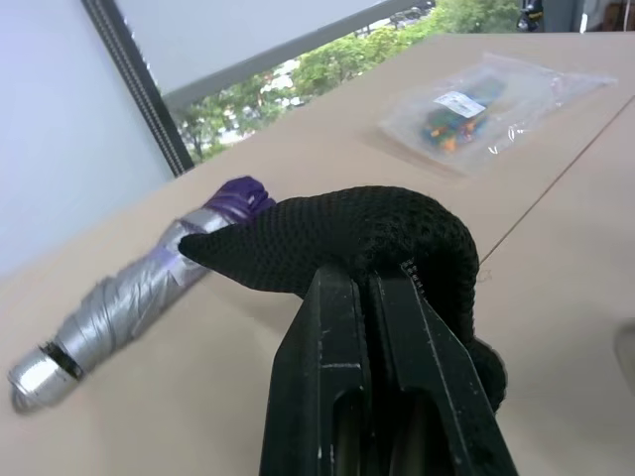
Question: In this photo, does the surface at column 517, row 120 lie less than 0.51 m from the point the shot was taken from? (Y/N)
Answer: Y

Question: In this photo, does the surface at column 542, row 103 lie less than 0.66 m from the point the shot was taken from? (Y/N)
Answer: Y

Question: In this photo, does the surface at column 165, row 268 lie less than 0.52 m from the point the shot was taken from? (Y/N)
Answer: Y

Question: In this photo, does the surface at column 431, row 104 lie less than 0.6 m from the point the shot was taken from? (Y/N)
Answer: Y

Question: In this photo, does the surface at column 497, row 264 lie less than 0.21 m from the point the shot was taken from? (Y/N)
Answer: N

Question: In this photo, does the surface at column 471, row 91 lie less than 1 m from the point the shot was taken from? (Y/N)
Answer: Y

